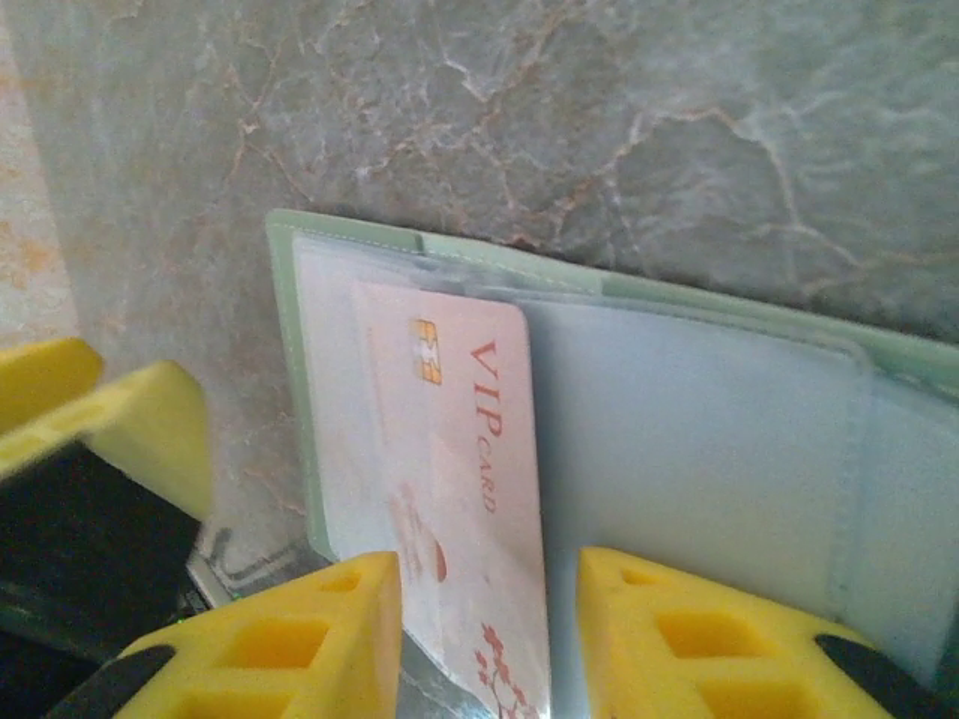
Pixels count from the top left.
As pictured, are the gripper fingers to the right or the left of the holder at (705,435)?
left

The pink card at (457,450) doesn't move. Which way, right or left, does the holder at (705,435) need to travel in the image to reach it?
left

Thinking about the pink card at (457,450), would the holder at (705,435) need to go farther away from the camera or closer to the camera to end up in the same spot?
farther

